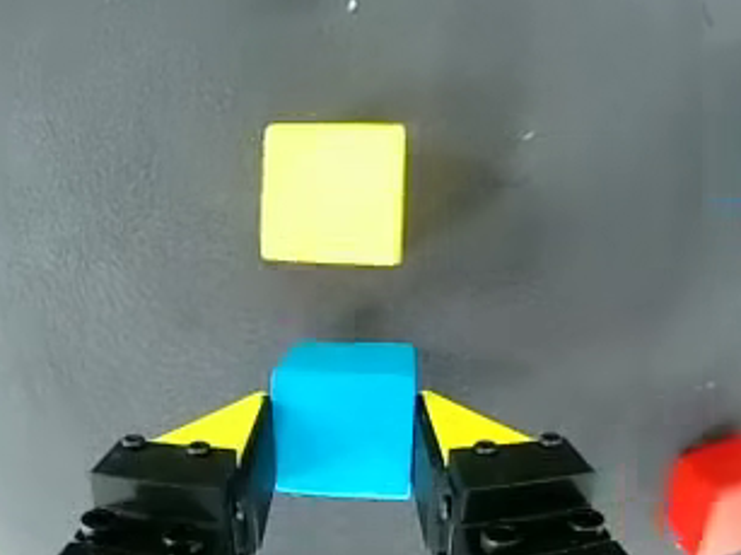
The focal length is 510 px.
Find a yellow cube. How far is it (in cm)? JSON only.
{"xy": [331, 196], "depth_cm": 10.8}
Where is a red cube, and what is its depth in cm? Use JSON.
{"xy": [727, 486], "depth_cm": 10.2}
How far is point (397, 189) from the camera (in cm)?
10.7
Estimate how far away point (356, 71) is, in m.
0.14
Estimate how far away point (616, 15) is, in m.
0.13
